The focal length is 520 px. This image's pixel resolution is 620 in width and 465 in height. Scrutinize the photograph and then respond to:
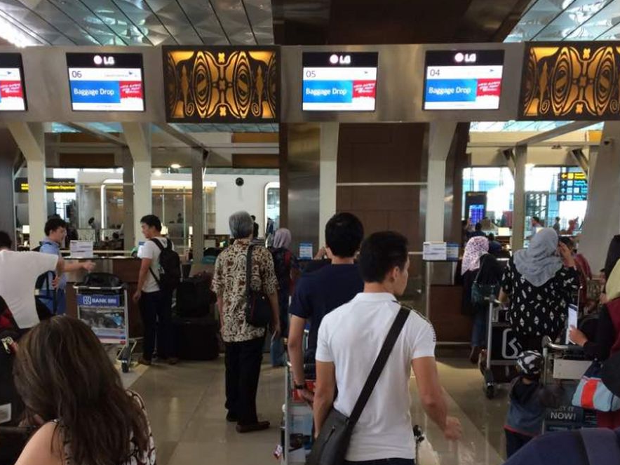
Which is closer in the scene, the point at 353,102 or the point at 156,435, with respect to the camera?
the point at 156,435

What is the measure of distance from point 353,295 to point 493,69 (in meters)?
4.56

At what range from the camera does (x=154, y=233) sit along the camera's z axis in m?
5.83

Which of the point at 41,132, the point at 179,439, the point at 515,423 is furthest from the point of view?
the point at 41,132

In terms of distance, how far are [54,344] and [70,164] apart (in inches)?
627

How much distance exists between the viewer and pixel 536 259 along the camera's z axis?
13.0 feet

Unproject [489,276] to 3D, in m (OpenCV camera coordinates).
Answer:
(1.86, 0.46, 5.55)

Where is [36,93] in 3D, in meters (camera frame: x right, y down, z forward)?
(-3.28, -1.66, 6.01)

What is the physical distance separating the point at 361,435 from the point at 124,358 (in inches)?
178

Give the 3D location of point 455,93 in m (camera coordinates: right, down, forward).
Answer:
(1.67, -1.60, 6.18)

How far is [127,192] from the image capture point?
43.4 ft

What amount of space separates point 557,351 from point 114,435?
3019mm

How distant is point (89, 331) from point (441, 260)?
5805mm

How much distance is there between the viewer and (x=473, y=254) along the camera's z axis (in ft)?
20.8

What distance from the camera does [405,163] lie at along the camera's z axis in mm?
8488

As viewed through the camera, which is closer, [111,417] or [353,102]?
[111,417]

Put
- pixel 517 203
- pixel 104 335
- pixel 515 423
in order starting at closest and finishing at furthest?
pixel 515 423, pixel 104 335, pixel 517 203

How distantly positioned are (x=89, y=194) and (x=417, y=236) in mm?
11760

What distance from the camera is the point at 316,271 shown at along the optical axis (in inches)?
105

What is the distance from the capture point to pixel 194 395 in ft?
16.4

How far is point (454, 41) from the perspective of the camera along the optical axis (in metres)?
8.18

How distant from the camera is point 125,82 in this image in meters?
5.99

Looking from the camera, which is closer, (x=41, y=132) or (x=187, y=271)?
(x=41, y=132)
